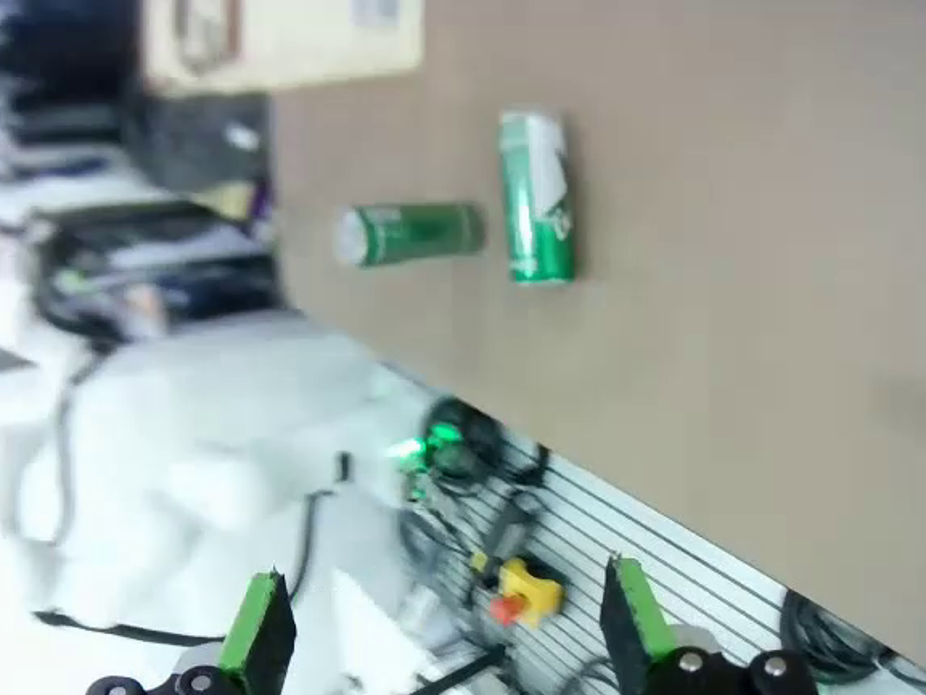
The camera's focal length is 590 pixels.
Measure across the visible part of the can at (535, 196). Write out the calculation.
True size: about 4.7 cm
Opposite edges: (505, 199), (568, 194)
Apparent size = sqrt((568 - 505)^2 + (199 - 194)^2) = 63 px
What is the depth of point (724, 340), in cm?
36.0
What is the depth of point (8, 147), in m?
1.16
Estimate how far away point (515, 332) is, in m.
0.52
